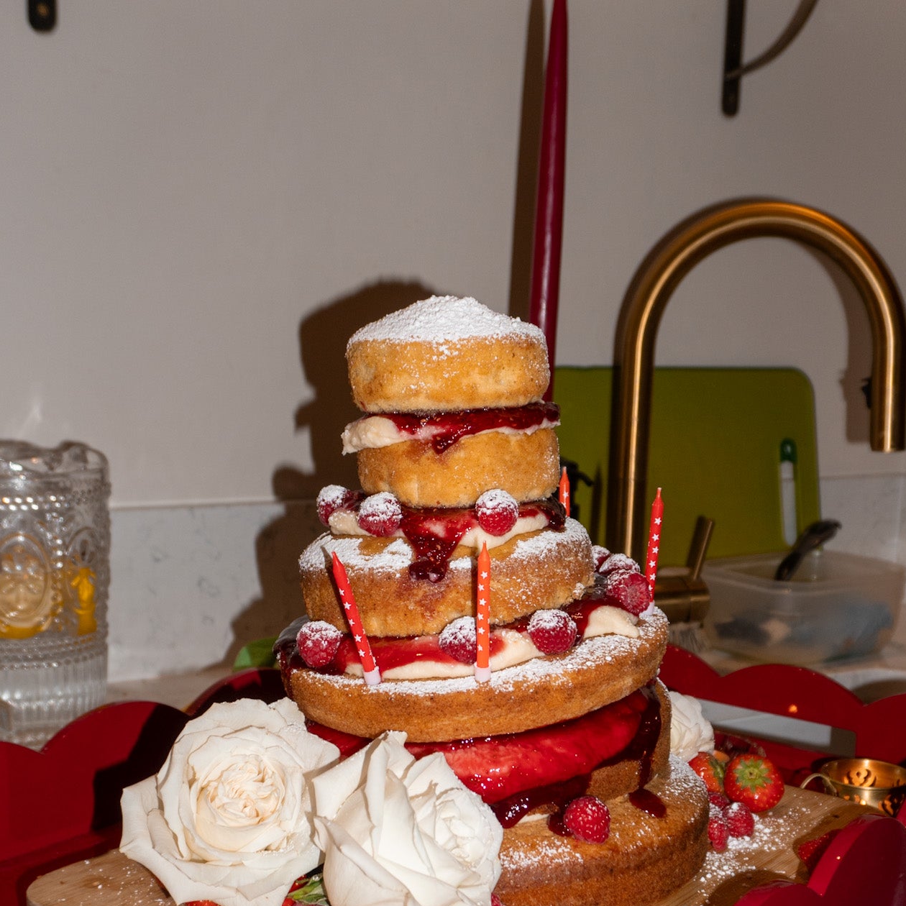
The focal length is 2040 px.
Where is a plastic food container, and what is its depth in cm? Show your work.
Location: (803, 607)
Opposite edges: (710, 611), (900, 602)
Apparent span = √((900 − 710)² + (611 − 602)²) = 190 px
Actual span ≈ 18.0 cm
Depth = focal length × actual span / apparent span = 2040 × 18.0 / 190 = 193.3 cm
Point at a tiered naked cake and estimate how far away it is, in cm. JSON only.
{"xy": [543, 619], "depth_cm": 109.2}
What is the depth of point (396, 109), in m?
1.916
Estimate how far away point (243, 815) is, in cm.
104.9
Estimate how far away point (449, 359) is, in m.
1.067
